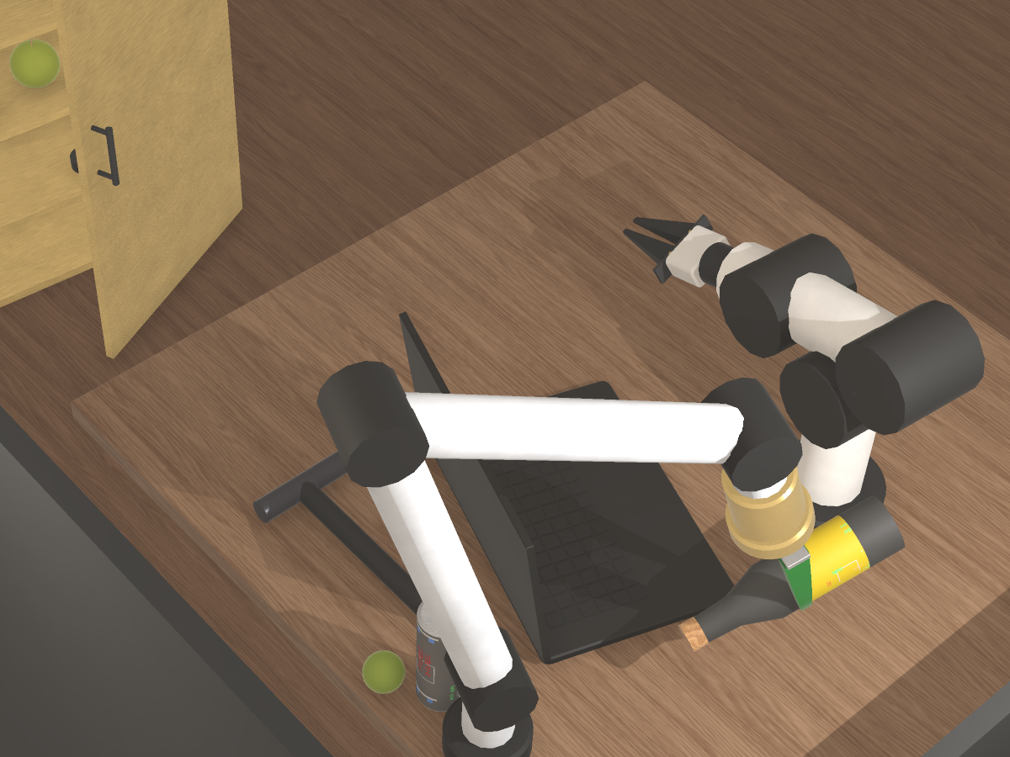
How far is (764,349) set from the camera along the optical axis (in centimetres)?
214.4

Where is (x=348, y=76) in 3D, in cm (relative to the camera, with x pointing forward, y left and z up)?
(388.4, 29.6, 57.3)

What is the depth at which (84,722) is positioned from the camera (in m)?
1.74

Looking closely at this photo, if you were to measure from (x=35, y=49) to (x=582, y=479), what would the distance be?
1.44 meters

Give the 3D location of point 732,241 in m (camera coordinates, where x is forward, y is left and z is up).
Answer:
(2.520, -0.280, 0.168)

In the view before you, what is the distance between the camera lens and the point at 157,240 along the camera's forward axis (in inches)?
132.22

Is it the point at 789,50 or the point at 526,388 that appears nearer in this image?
the point at 526,388

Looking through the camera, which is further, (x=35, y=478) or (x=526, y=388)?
(x=526, y=388)

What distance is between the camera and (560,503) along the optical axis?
87.02 inches

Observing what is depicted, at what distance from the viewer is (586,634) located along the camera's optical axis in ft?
6.88

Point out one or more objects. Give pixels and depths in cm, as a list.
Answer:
- bottle (829, 569): 198.3 cm
- hammer (337, 523): 216.6 cm

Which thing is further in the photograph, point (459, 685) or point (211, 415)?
point (211, 415)

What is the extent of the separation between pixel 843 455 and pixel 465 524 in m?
0.41

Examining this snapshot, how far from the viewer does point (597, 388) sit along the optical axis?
7.639 feet

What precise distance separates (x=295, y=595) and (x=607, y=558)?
13.00 inches

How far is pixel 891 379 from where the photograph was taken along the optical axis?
195.1 cm

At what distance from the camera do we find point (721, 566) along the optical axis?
2.16m

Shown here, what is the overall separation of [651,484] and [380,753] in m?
0.83
